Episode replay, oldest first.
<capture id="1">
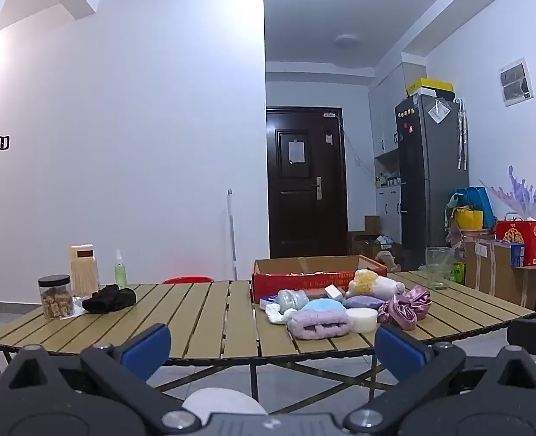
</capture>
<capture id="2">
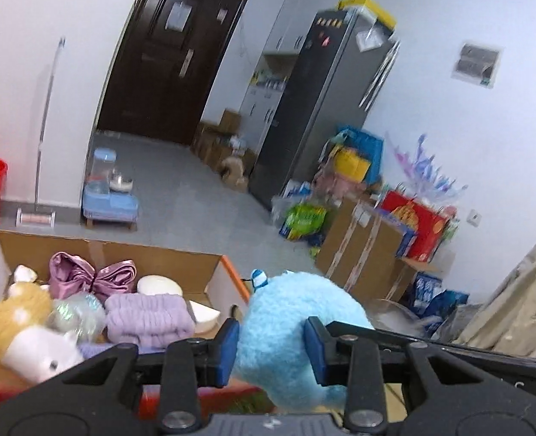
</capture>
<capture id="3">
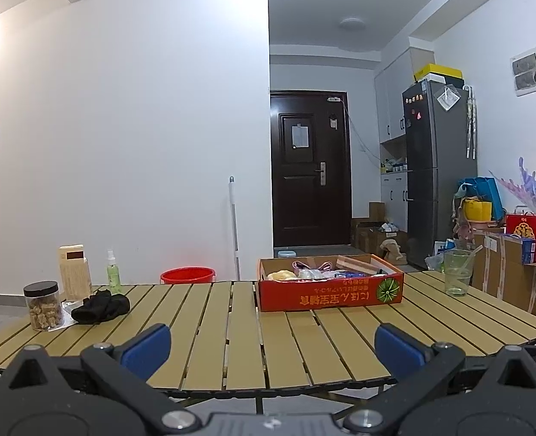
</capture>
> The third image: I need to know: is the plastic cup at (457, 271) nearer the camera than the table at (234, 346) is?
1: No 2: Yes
1
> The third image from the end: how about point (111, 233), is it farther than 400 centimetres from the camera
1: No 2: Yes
1
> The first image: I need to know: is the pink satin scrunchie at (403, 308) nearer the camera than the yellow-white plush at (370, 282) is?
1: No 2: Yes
2
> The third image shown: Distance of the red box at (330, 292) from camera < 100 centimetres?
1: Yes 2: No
1
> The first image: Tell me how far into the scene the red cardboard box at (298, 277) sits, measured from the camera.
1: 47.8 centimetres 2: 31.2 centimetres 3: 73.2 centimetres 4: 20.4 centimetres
3
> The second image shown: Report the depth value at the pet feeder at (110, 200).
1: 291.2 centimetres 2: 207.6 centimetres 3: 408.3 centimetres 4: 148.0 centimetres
4
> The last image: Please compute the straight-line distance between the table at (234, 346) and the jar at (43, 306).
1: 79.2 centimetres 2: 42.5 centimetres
2
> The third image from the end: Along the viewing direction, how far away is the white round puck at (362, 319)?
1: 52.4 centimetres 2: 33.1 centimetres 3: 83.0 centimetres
1
